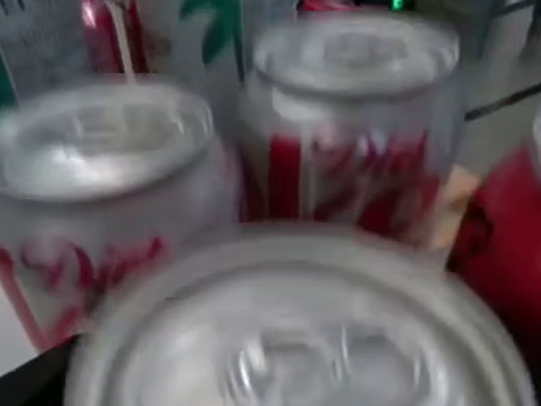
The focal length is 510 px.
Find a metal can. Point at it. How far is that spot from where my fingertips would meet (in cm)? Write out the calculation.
Where the fingertips would meet: pixel (263, 364), depth ≈ 10.9 cm
Metal can: pixel (350, 120), depth ≈ 12.2 cm
Forward = object depth − fingertip depth = 12.2 − 10.9 = 1.3 cm
Right of the fingertips ≈ 2.2 cm
Down from the fingertips ≈ -5.7 cm
Straight-line distance = √(forward² + right² + down²) = √(1.3² + 2.2² + (-5.7)²) = 6.2 cm
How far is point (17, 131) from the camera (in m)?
0.116
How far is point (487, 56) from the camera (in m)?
2.868
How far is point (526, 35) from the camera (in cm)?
303.6
